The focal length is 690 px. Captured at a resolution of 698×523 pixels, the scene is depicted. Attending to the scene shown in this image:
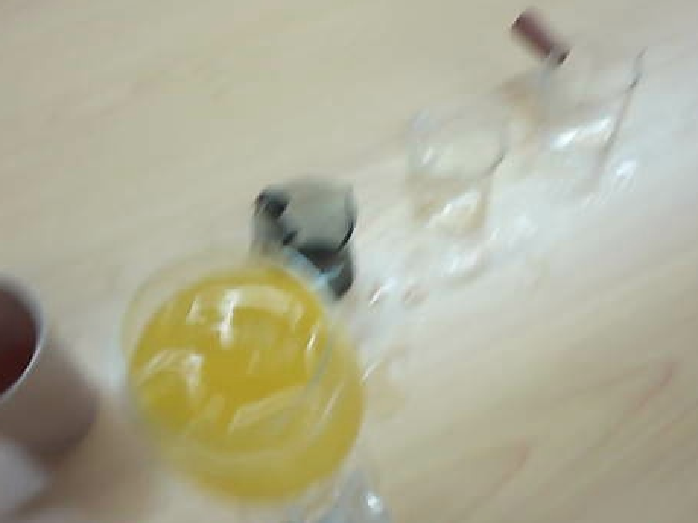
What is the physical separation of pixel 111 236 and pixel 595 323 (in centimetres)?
31.9

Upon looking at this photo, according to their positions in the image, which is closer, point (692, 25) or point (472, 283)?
point (472, 283)

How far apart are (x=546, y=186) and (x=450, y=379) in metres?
0.158

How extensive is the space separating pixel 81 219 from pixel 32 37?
20.3 centimetres

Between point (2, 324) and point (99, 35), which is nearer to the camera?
point (2, 324)

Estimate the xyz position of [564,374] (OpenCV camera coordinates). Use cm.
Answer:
(12.6, 6.6, 39.7)

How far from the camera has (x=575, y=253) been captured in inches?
17.33

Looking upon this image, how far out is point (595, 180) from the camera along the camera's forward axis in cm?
47.0

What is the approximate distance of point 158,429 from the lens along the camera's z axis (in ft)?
0.682

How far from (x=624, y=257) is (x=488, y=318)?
0.321 ft

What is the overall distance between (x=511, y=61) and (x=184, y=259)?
0.950 ft

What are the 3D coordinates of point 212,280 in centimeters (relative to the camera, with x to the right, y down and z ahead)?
(-4.6, 0.6, 23.2)

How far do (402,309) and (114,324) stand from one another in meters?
0.180

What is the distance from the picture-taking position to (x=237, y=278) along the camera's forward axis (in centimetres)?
23.1

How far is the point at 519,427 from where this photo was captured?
383 mm

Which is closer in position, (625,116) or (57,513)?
(57,513)

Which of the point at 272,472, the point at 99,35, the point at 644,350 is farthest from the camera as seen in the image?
the point at 99,35

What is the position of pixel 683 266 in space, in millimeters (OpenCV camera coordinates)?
(210, 3, 429)

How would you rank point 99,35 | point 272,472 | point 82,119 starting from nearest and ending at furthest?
point 272,472 < point 82,119 < point 99,35

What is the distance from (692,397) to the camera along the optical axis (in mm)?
385

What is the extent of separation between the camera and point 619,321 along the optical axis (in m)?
0.412

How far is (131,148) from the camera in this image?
514 millimetres

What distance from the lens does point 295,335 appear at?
22.1cm
